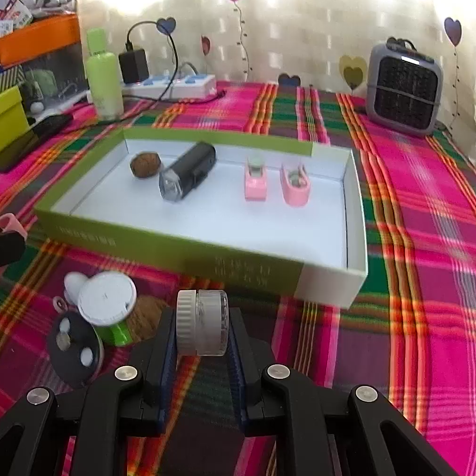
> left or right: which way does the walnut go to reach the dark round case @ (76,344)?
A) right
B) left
B)
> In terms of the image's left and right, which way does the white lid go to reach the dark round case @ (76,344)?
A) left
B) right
A)
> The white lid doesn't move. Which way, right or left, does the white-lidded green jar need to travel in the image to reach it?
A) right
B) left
A)
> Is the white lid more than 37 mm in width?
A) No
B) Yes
A)
